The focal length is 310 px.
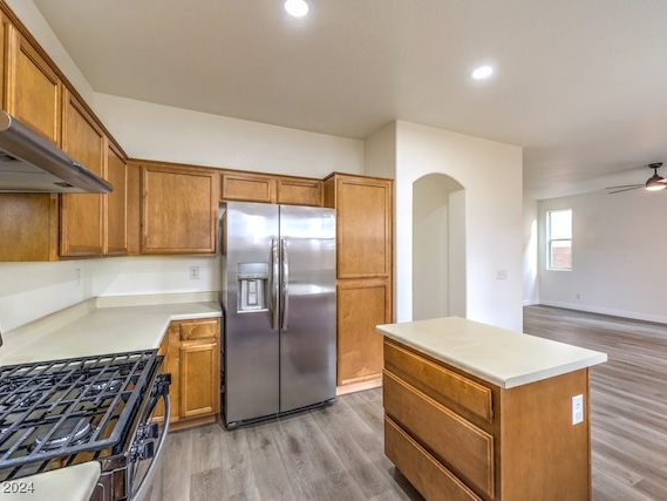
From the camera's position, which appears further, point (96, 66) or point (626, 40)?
point (96, 66)

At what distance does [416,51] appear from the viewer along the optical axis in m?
2.18

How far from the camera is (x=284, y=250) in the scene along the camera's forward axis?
2654 millimetres

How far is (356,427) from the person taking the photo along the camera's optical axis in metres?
2.54

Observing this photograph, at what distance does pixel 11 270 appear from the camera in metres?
1.71

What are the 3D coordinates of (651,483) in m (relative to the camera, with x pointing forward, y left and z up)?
(1.85, -1.94, -1.42)

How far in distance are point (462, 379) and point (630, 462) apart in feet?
5.83

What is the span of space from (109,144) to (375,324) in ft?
8.79

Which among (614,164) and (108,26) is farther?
(614,164)

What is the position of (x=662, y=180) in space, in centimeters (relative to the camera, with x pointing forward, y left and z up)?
(461, -501, 107)

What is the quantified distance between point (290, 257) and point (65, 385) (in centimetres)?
167

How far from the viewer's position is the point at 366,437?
7.91 ft

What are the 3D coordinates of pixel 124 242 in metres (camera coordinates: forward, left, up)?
(2.63, 1.71, 0.07)

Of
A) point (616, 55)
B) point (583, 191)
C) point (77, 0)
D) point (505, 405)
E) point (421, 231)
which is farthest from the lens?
point (583, 191)

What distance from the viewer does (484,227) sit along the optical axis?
3.86 metres

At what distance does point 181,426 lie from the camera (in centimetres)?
254

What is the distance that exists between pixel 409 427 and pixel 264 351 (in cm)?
134

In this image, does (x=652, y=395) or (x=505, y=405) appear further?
(x=652, y=395)

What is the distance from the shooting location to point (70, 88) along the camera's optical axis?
168 centimetres

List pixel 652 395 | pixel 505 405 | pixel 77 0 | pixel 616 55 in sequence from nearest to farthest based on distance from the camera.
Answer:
pixel 505 405 < pixel 77 0 < pixel 616 55 < pixel 652 395

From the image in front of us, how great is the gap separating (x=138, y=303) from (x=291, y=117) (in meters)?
2.34

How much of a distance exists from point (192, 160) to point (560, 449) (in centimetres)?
351

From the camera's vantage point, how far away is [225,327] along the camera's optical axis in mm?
2570
